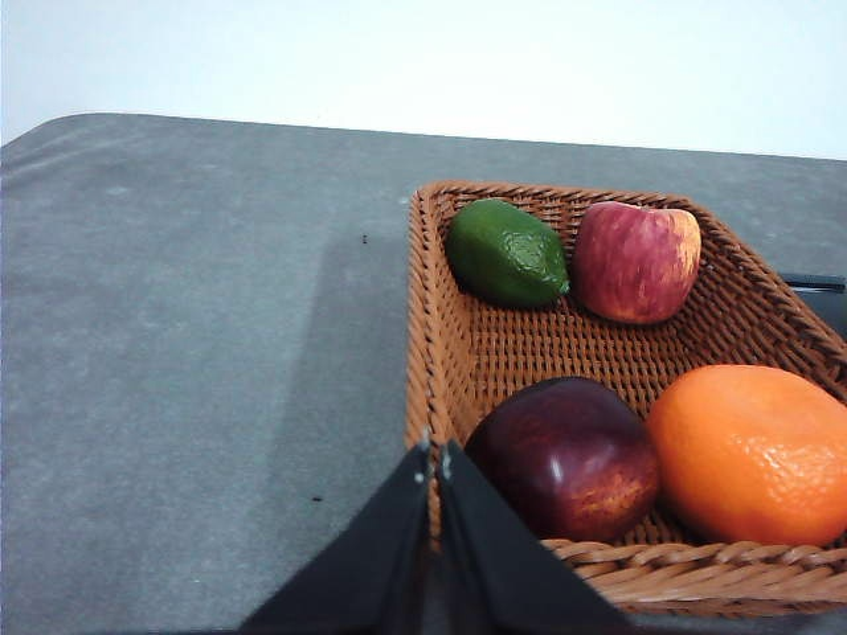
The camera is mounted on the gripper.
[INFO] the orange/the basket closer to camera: orange
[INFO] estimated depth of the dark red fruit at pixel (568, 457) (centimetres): 19.7
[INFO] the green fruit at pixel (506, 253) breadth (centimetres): 5.8
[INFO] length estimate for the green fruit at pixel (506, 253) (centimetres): 8.2
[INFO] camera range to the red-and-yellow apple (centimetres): 33.1
